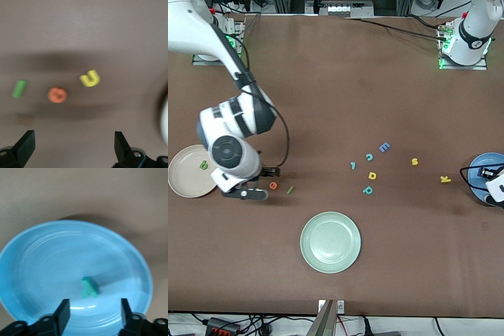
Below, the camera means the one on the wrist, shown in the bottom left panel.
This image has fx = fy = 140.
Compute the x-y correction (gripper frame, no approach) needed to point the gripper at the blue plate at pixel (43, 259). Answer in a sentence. Relative to where the gripper currently aims, the blue plate at pixel (43, 259) lies 7 centimetres left and 5 centimetres up.
